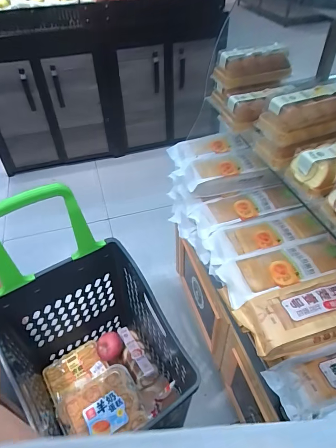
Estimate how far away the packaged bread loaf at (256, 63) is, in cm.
101.4
